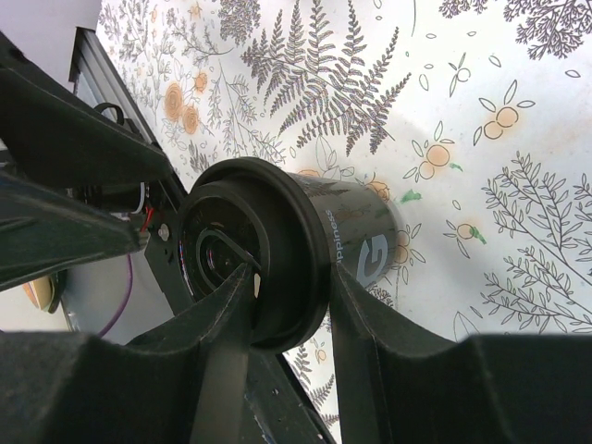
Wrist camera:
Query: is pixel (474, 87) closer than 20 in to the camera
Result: yes
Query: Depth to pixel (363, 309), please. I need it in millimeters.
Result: roughly 95 mm
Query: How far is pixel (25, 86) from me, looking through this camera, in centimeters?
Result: roughly 15.7 cm
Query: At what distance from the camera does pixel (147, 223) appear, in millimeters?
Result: roughly 442 mm
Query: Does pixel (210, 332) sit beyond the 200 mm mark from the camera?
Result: no
